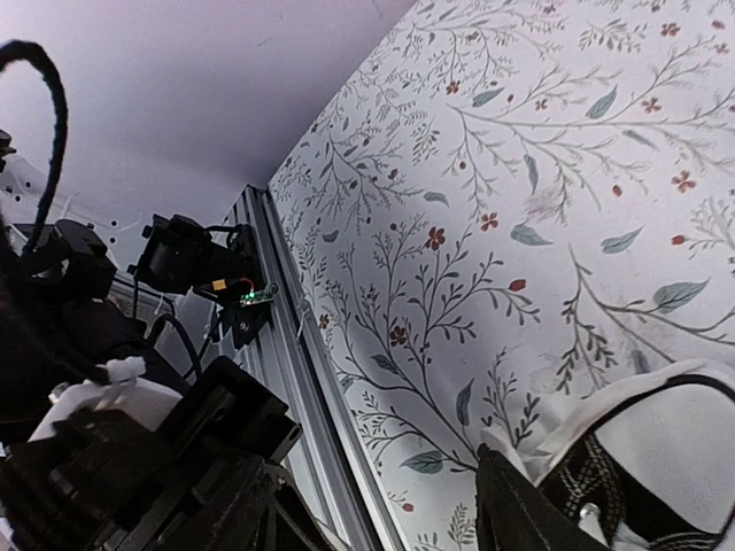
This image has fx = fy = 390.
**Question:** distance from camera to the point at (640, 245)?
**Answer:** 17.7cm

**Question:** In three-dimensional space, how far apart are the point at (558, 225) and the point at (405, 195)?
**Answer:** 14.7cm

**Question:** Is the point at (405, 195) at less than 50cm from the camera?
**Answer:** yes

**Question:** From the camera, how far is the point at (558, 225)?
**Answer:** 21.8cm

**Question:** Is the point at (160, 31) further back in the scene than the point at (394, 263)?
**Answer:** yes

